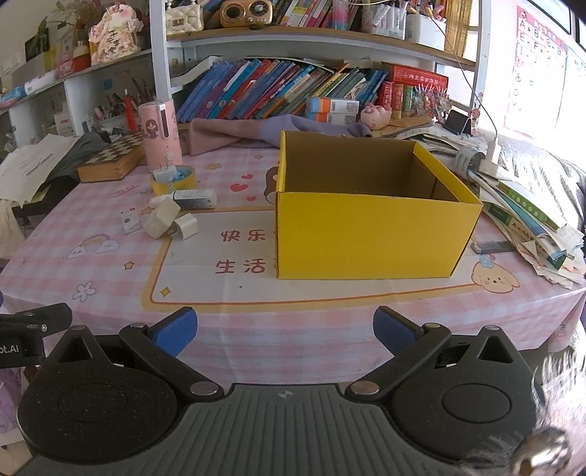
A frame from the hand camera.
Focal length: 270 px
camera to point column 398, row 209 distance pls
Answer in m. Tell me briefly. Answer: It's roughly 0.265 metres from the lens.
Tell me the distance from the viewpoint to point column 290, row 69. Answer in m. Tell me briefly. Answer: 0.686 metres from the camera.
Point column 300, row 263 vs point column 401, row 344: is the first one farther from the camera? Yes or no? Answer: yes
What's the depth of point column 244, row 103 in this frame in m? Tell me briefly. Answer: About 0.747 metres from the camera.
